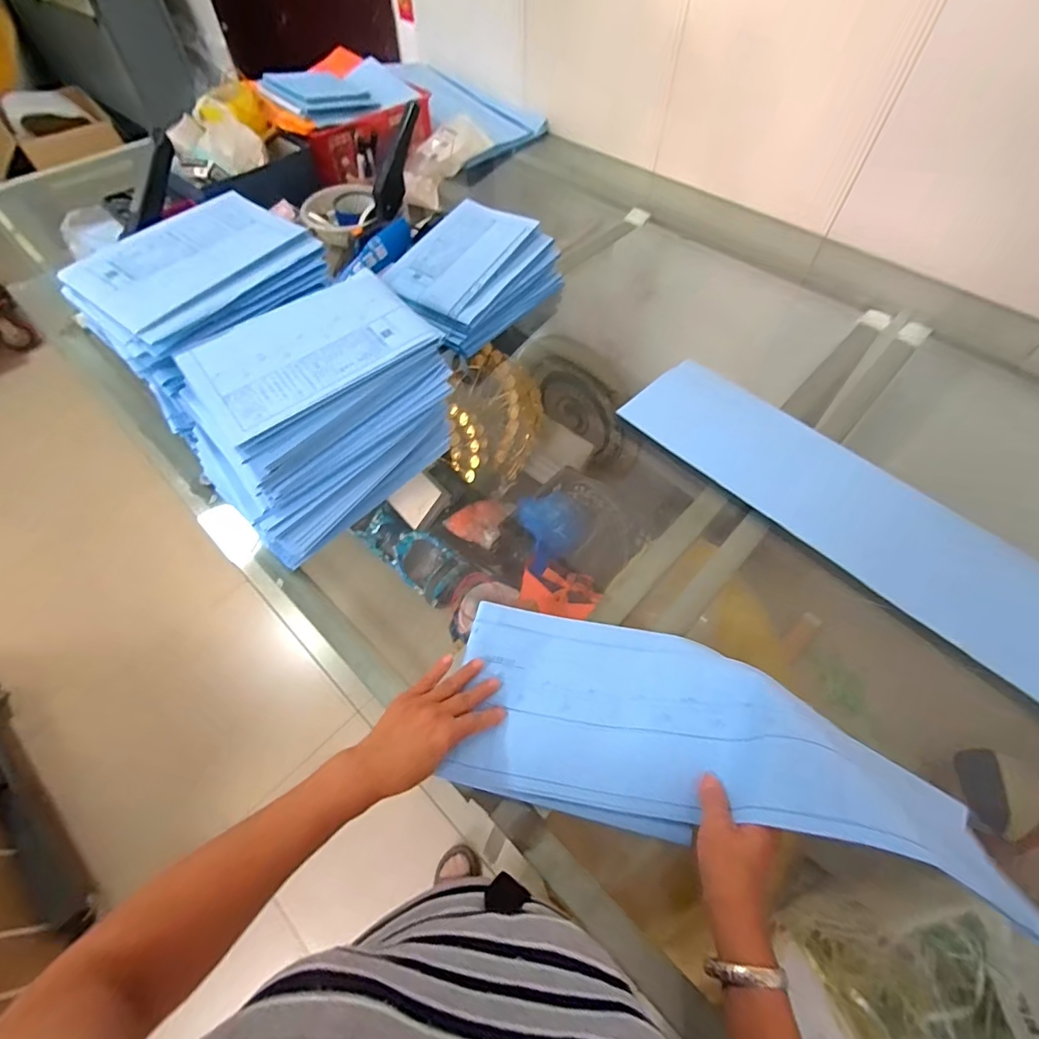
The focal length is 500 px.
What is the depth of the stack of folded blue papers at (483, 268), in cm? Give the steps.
Opposite edges: (426, 321), (538, 222)
Physical size ≈ 29.8 cm
Size in pixels = sqrt((538 - 426)^2 + (321 - 222)^2) = 149 px
Distance = focal length * physical size / size in pixels = 500 * 29.8 / 149 = 100.0 cm
